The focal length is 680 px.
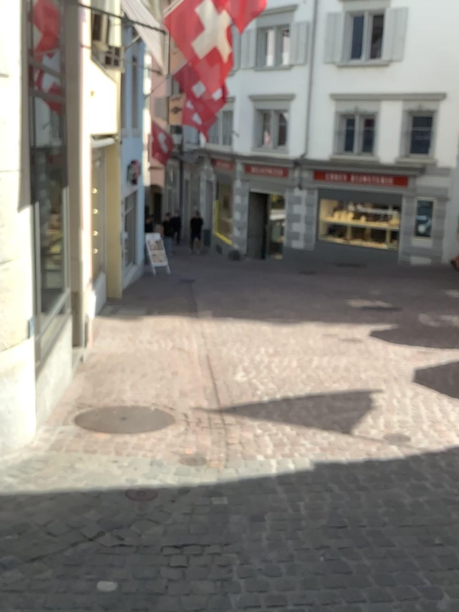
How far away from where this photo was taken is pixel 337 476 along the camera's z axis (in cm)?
390

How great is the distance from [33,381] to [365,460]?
212cm

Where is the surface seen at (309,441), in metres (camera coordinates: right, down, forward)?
(0.52, 0.88, 4.47)

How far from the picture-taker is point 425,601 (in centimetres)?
264

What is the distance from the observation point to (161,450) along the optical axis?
4222 mm

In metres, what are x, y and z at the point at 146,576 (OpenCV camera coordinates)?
(-0.33, 1.09, 2.80)

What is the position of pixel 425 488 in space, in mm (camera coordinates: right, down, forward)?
(1066, 989, 3713)

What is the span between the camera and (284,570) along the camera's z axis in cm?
287

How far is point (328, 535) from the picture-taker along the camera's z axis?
3.17m

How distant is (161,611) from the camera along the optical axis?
2.58m

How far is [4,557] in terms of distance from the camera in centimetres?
289

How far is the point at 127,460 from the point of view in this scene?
4052mm

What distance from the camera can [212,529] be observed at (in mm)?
3225

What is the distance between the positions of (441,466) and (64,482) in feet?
7.09
